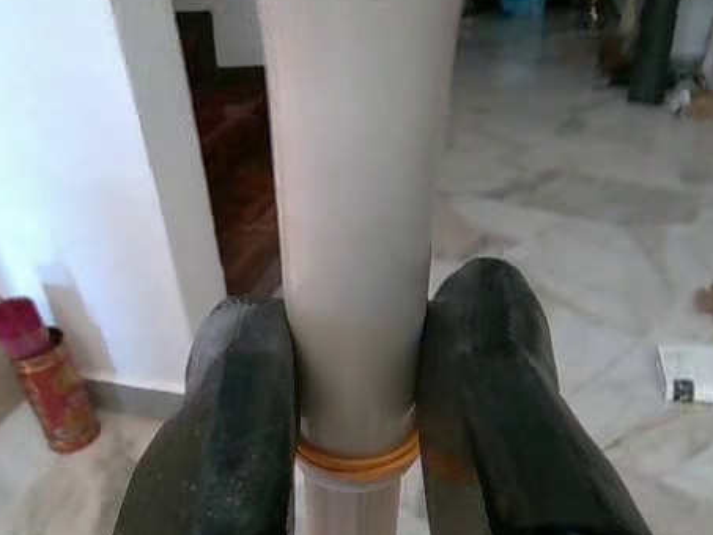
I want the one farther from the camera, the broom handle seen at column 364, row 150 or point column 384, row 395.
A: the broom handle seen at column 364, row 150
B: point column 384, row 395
B
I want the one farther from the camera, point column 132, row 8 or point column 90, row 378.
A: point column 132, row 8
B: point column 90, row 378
B
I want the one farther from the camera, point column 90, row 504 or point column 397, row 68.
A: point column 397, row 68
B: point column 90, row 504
B
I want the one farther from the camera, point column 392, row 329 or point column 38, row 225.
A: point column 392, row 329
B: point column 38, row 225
B
